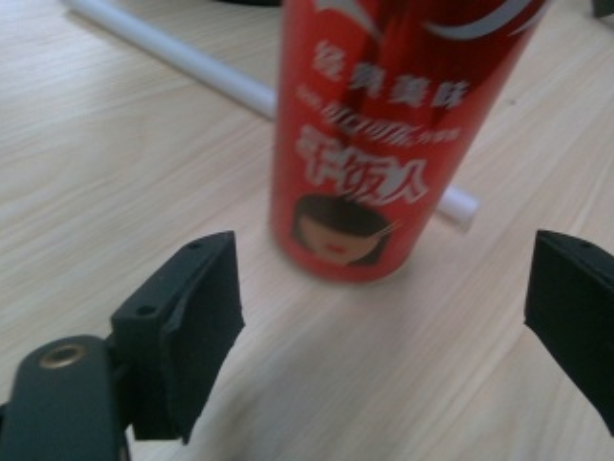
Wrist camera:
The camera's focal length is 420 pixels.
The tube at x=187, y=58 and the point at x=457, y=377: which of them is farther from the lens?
The more distant is the tube at x=187, y=58.

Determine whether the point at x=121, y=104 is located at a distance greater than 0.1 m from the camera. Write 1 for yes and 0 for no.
1

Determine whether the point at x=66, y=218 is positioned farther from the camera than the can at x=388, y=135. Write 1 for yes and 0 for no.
1

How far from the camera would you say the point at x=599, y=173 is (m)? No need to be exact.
Close to 0.21 m.

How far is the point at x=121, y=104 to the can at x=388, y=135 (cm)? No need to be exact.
It's about 14 cm.

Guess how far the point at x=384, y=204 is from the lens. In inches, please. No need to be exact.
Close to 5 in.

